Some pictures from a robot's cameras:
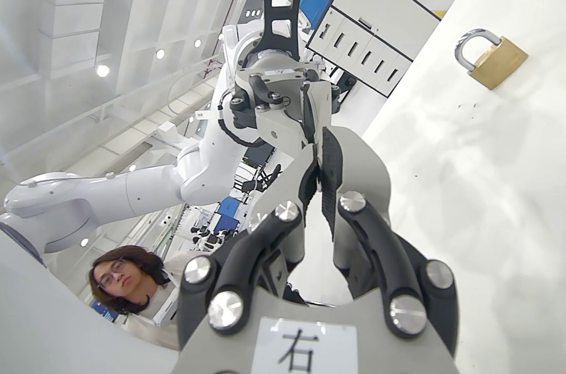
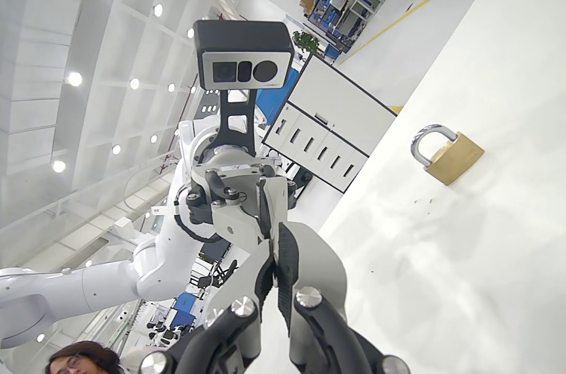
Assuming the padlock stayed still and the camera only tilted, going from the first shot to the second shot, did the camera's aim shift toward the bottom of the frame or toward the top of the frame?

Toward the top of the frame.

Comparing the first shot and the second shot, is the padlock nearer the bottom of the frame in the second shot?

Yes.

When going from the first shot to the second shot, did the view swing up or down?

Up.

